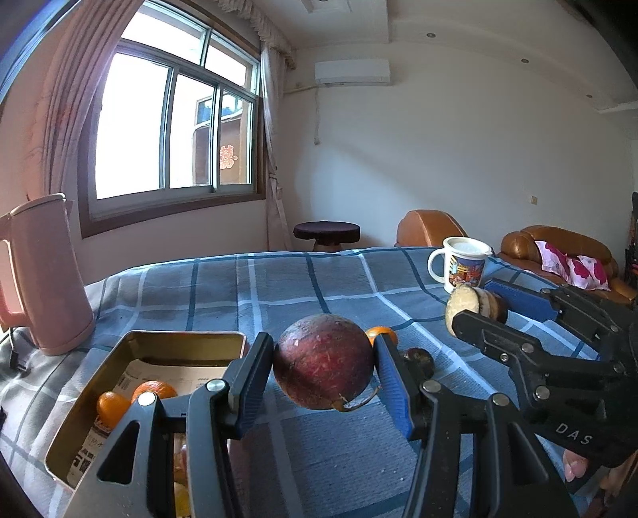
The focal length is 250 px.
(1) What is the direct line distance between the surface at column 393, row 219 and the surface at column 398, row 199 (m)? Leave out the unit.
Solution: 0.22
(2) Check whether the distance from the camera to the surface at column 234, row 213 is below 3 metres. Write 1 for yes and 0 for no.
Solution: 1
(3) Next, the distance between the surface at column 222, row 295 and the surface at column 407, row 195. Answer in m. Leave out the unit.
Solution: 2.39
